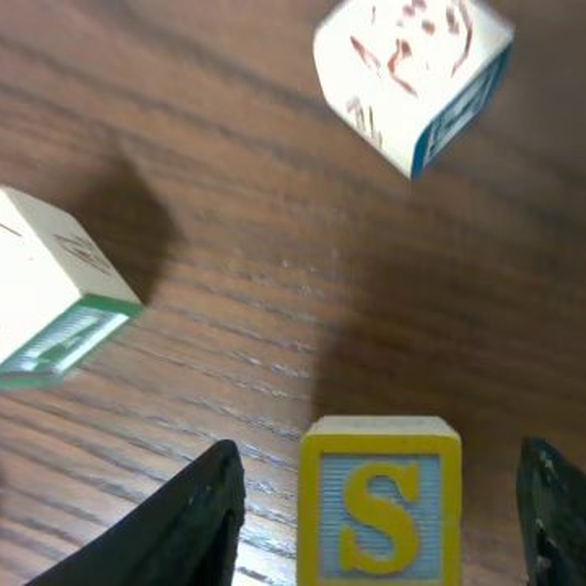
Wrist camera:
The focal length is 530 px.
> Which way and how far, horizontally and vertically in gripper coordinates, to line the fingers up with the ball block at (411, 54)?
0.8 cm right and 7.0 cm up
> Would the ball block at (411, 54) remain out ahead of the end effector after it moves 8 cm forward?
No
